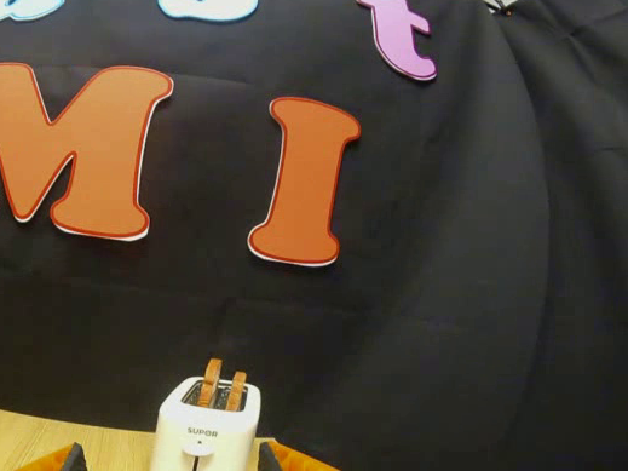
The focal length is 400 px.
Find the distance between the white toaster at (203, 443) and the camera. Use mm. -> 358 mm
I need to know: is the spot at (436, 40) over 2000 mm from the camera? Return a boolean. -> false
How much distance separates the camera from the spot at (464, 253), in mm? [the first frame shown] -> 683 mm
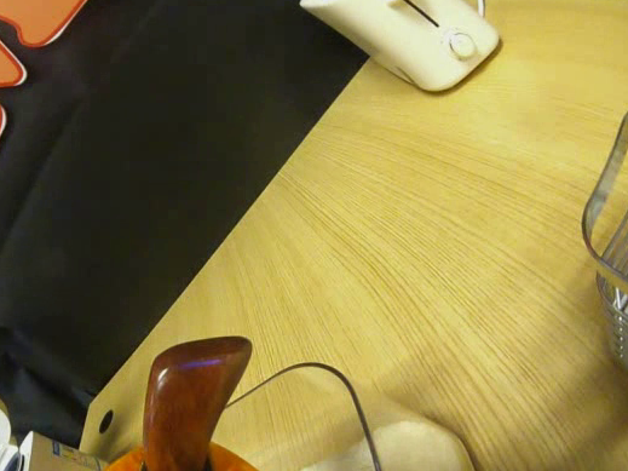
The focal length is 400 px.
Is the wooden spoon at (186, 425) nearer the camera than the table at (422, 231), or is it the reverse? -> the wooden spoon
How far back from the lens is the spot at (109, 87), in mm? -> 404 mm
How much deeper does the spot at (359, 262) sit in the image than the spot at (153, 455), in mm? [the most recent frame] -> 281 mm
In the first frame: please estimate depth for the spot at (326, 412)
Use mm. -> 637 mm
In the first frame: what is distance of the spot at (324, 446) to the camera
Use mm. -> 622 mm
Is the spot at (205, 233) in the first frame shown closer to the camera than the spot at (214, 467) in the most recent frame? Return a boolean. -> false
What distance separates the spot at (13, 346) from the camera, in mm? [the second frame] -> 539 mm
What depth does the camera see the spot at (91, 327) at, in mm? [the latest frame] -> 574 mm
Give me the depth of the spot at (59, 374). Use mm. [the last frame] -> 611 mm
